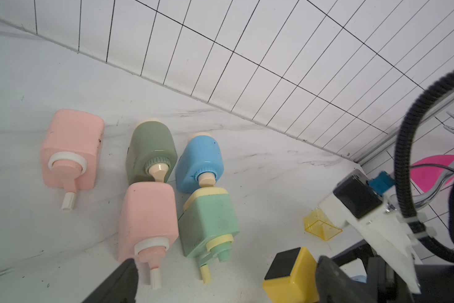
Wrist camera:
Give the straight-line distance between the bright blue sharpener located at column 200, row 164 and the tool tip. Report lengths in meters. Answer in a sentence.
Answer: The bright blue sharpener located at column 200, row 164 is located 0.211 m from the end effector's fingertips.
Which direction and how far sideways to align the fingertips with the olive sharpener located at column 151, row 150 (meters)? Answer in a sentence.
Answer: Compared with the fingertips, the olive sharpener located at column 151, row 150 sits off to the side by 0.086 m left.
Lateral offset, tool tip to the mint-green sharpener located at column 208, row 221 (meters)? Answer in a sentence.
Answer: Compared with the fingertips, the mint-green sharpener located at column 208, row 221 sits off to the side by 0.012 m left.
Determine the axial distance between the fingertips and the mint-green sharpener located at column 208, row 221. Report lengths in meters. Answer in a sentence.
Answer: The gripper's remaining advance to be level with the mint-green sharpener located at column 208, row 221 is 0.125 m.
